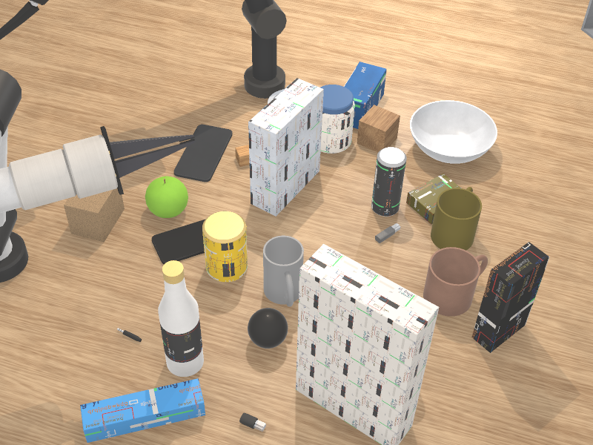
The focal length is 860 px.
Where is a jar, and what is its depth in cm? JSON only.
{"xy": [336, 119], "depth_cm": 166.0}
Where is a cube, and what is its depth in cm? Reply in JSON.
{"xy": [242, 155], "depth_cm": 168.1}
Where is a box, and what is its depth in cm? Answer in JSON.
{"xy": [509, 296], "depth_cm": 129.9}
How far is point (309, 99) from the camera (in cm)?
152.5
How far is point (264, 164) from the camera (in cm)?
152.9
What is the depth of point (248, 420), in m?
1.29
